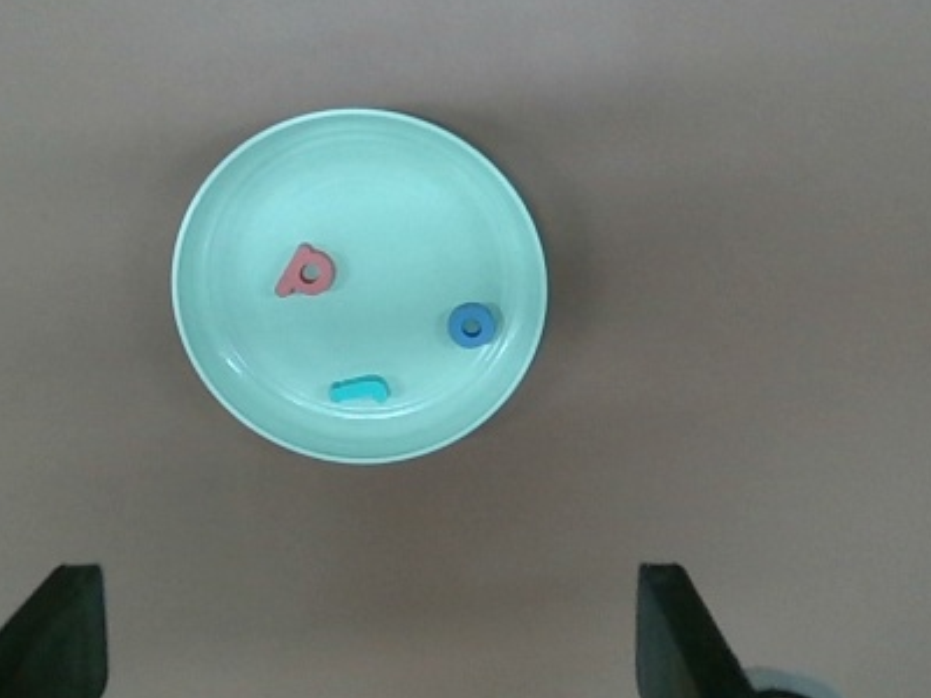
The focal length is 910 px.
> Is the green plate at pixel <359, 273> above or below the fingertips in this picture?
In the picture, the green plate at pixel <359, 273> is above the fingertips.
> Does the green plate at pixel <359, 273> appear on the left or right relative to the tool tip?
I'm going with left.
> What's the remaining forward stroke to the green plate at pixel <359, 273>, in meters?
0.338 m from the fingertips.
